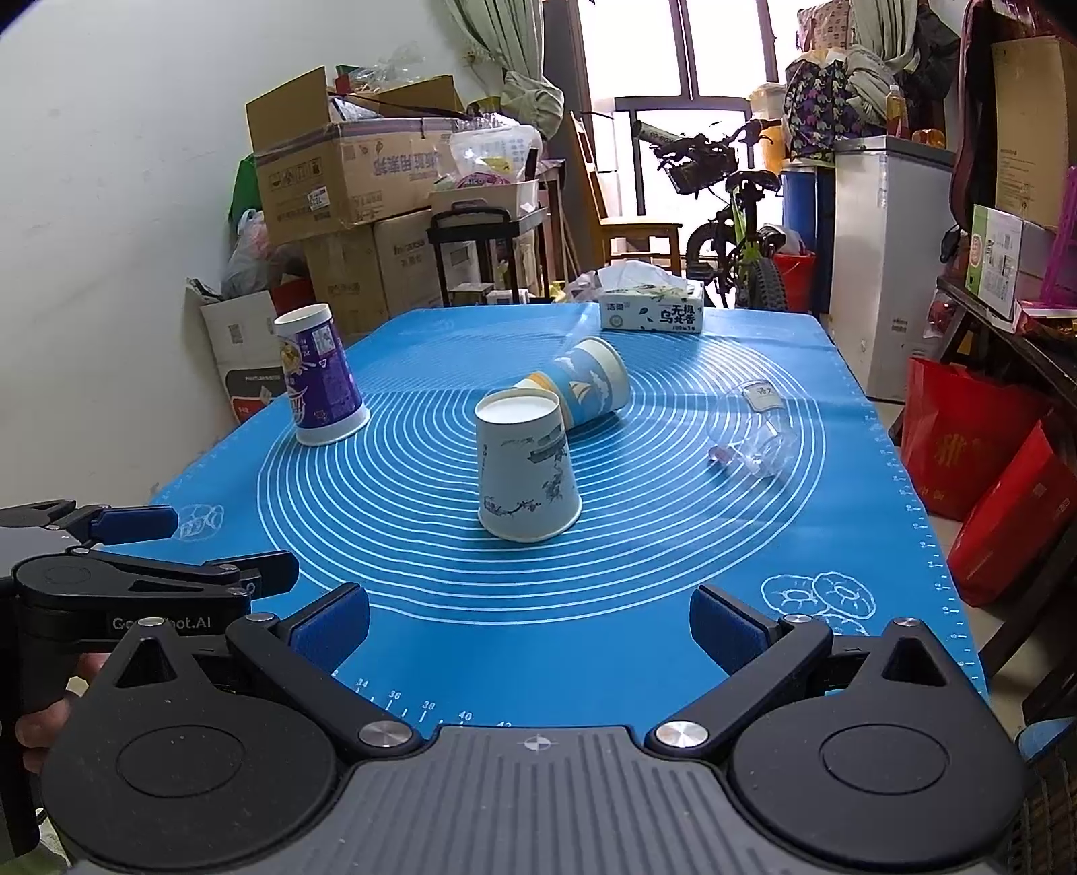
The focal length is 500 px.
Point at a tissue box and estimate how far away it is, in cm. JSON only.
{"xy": [648, 308], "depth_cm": 60.4}
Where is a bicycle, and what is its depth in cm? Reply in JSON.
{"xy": [697, 162], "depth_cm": 134.9}
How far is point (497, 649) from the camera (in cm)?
24.8
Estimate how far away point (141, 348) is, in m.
1.006
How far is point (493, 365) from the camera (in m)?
0.573
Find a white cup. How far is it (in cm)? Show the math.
Location: (529, 497)
Endpoints: (525, 388), (531, 542)
Apparent span = √((531 − 525)² + (542 − 388)²) = 154 px
Physical span ≈ 9.7 cm
Distance from the camera = focal length × physical span / apparent span = 500 × 9.7 / 154 = 31.5 cm
